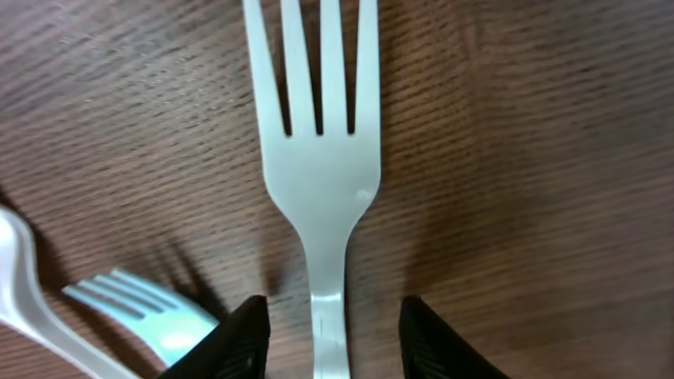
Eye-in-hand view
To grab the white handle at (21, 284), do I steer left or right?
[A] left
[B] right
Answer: [A] left
